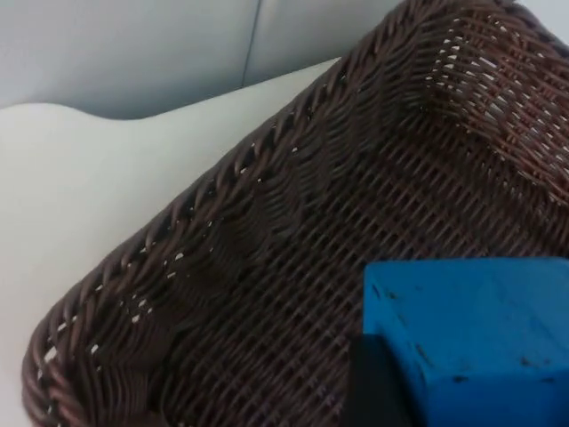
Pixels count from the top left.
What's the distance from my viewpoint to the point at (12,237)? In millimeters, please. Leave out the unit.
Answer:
262
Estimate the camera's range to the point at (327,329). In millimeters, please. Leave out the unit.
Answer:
262
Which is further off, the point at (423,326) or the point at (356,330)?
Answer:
point at (356,330)
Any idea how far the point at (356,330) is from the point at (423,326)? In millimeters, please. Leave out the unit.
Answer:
168
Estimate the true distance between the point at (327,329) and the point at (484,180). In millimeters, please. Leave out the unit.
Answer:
128
